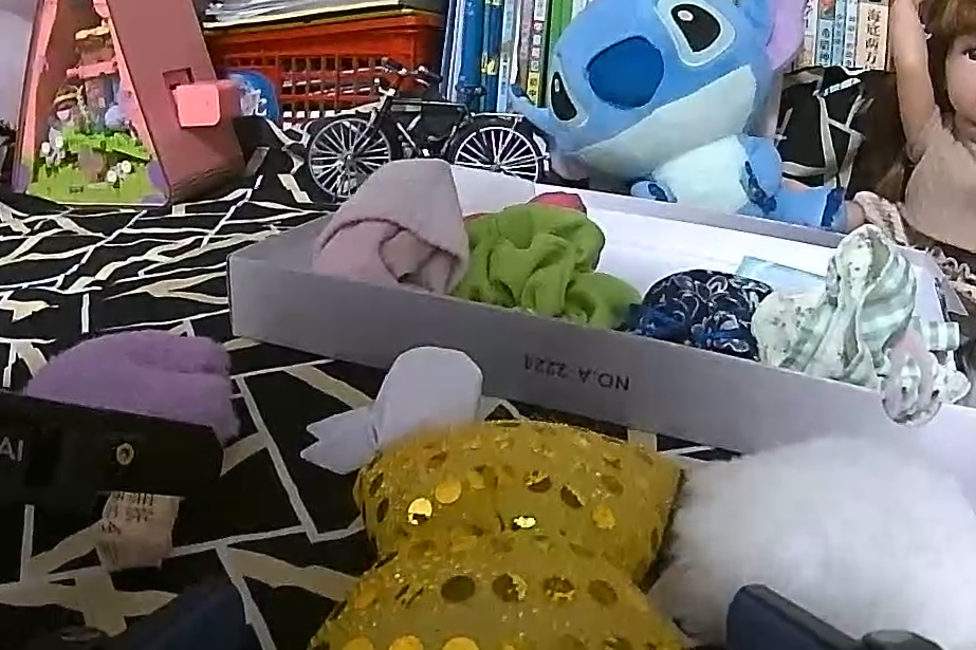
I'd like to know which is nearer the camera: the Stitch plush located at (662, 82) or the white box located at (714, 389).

white box

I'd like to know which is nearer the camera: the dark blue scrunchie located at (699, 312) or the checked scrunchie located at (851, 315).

checked scrunchie

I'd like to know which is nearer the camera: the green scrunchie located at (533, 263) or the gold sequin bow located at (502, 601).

gold sequin bow

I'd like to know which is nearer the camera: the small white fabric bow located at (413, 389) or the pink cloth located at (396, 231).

small white fabric bow

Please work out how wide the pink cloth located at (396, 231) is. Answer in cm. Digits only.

5.2

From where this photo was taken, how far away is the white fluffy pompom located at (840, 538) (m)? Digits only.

0.151

